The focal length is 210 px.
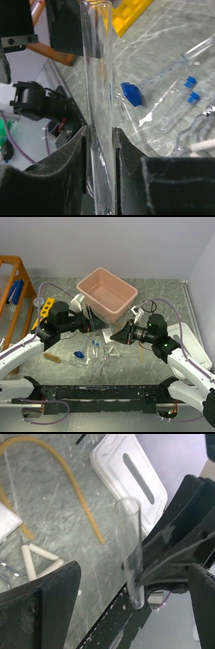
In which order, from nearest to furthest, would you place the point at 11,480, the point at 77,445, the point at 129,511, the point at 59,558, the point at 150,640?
the point at 129,511 < the point at 11,480 < the point at 59,558 < the point at 77,445 < the point at 150,640

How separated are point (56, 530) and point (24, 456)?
5.08 inches

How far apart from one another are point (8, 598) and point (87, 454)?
1.421ft

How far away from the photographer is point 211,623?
0.09 meters

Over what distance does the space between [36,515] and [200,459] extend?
50.2 cm

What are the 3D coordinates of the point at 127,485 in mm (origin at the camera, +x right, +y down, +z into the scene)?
(54, -145, 531)

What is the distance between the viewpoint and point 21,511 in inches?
13.63

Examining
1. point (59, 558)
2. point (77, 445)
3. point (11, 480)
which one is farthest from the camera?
point (77, 445)

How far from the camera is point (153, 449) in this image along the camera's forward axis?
0.66m

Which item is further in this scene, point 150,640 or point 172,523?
point 150,640

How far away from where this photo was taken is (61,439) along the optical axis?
419 mm

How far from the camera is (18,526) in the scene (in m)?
0.34

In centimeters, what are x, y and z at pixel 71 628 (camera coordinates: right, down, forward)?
(-6.3, 15.4, 38.0)

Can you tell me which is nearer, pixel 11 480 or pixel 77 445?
pixel 11 480

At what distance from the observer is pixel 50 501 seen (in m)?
0.38

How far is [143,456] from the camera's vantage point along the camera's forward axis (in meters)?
0.60

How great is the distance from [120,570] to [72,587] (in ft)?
1.18

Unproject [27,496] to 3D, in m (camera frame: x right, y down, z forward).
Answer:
(-0.127, -0.072, 0.356)

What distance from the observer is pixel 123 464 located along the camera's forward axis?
20.79 inches

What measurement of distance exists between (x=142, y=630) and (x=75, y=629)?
0.21m

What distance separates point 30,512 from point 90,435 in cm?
24.7

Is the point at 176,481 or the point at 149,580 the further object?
the point at 176,481

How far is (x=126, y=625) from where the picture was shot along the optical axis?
1.569 feet
